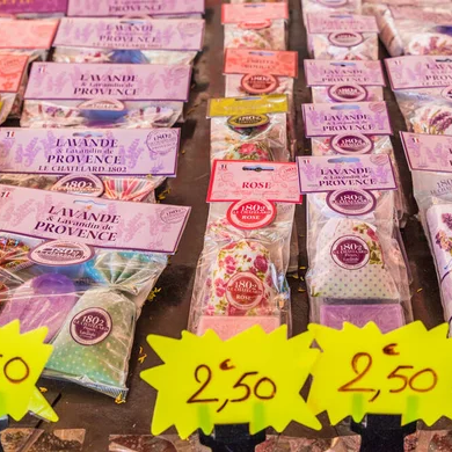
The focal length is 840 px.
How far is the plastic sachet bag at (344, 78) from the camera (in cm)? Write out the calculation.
Opposite edges: (306, 81), (384, 81)
Real size ≈ 7.2 cm
Apparent size = 384 - 306 = 78 px
Distance = focal length · real size / apparent size = 840 · 7.2 / 78 = 77.5 cm
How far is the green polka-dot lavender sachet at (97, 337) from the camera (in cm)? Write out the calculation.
Opposite edges: (115, 291), (83, 386)
Real size ≈ 6.4 cm
Apparent size = √((115 - 83)² + (386 - 291)²) = 100 px
Distance = focal length · real size / apparent size = 840 · 6.4 / 100 = 53.8 cm
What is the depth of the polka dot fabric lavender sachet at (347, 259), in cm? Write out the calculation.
Opposite edges: (307, 256), (400, 256)
Real size ≈ 6.3 cm
Apparent size = 400 - 307 = 93 px
Distance = focal length · real size / apparent size = 840 · 6.3 / 93 = 56.9 cm
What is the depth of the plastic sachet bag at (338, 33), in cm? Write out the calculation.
Opposite edges: (306, 36), (378, 36)
Real size ≈ 7.1 cm
Apparent size = 378 - 306 = 72 px
Distance = focal length · real size / apparent size = 840 · 7.1 / 72 = 82.8 cm
